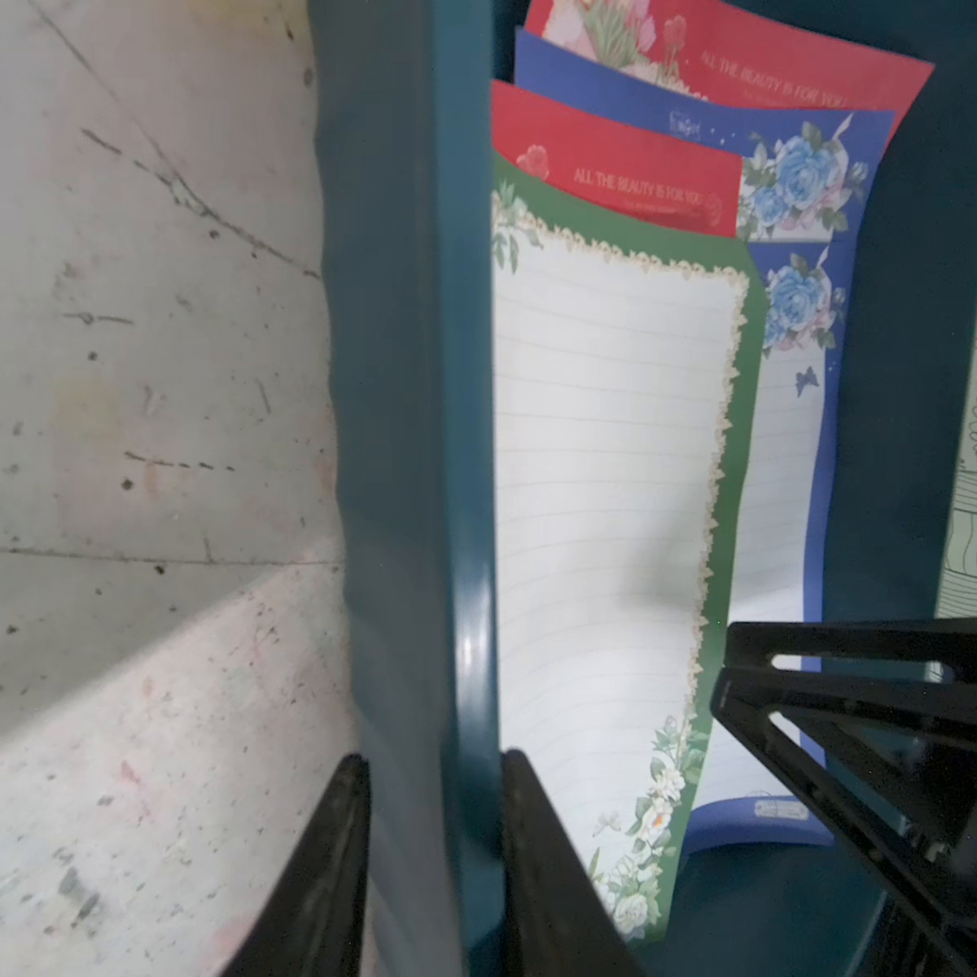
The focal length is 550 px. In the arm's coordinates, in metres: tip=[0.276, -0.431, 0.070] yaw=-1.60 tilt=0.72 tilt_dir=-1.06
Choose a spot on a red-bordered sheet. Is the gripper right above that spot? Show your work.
Red-bordered sheet: at (668, 181)
Spot straight below the gripper: (307, 669)
Offset right in the picture ≈ 0.120 m
Offset up in the picture ≈ 0.129 m
Picture right, in the arm's axes = (cos(yaw), sin(yaw)) = (cos(-1.60), sin(-1.60)) = (-0.029, -1.000)
Picture up, in the arm's axes = (-sin(yaw), cos(yaw)) = (1.000, -0.029)
Move = offset right * picture right + offset up * picture up = 0.120 * (-0.029, -1.000) + 0.129 * (1.000, -0.029) = (0.126, -0.124) m
Goal = tip + move = (0.276, -0.431) + (0.126, -0.124) = (0.402, -0.555) m
Length of the move = sqrt(0.126^2 + (-0.124)^2) = 0.177 m
Lined up (within 0.02 m)? 0.177 >= 0.02, so no
